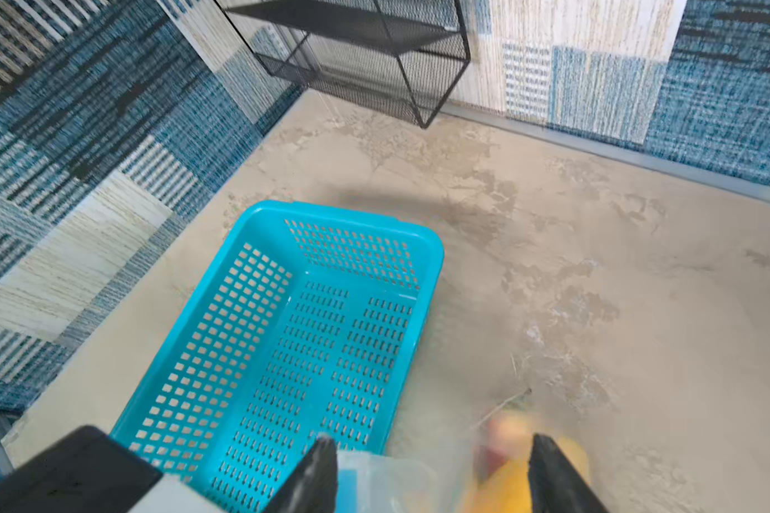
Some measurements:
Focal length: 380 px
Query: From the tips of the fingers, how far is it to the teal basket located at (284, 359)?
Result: 41 centimetres
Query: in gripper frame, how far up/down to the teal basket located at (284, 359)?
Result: 23 centimetres down
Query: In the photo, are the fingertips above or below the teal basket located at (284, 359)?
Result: below
